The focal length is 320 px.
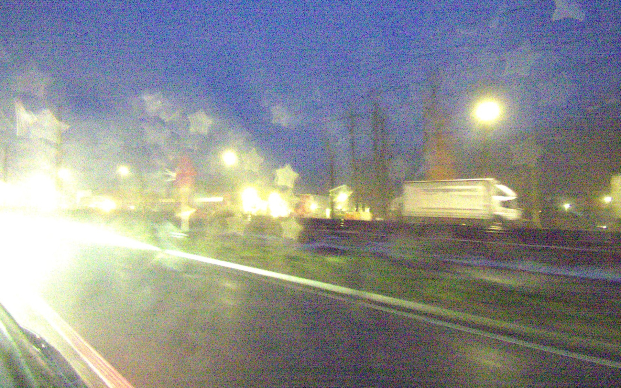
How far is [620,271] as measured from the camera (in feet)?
19.2

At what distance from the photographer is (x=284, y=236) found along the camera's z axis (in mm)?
11526

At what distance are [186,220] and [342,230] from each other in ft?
24.5

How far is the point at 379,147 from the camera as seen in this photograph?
54.0 metres

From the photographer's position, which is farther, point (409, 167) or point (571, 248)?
point (409, 167)

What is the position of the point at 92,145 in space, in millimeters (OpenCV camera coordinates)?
(-24190, -5243, 36599)

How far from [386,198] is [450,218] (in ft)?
86.9

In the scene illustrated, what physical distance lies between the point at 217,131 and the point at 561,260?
9924 mm

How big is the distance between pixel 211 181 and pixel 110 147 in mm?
33769

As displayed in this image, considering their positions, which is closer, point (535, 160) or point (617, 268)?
point (617, 268)

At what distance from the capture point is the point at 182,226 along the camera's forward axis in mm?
16898

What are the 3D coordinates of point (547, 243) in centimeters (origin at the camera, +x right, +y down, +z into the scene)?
(559, 115, 745)

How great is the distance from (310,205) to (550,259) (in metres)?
29.2

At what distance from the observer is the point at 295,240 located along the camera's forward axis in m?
10.9

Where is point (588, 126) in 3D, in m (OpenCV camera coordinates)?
(24.05, -5.51, 27.48)

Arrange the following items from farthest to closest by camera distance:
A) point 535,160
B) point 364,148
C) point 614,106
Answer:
point 364,148 → point 535,160 → point 614,106

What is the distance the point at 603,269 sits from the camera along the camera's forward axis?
19.5 ft

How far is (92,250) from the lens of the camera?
32.0 feet

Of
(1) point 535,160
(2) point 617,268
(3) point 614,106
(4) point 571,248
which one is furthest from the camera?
(1) point 535,160

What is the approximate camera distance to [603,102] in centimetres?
2754

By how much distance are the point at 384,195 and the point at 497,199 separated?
110 ft

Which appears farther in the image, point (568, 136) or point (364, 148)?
point (364, 148)

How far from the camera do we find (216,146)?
1119 cm
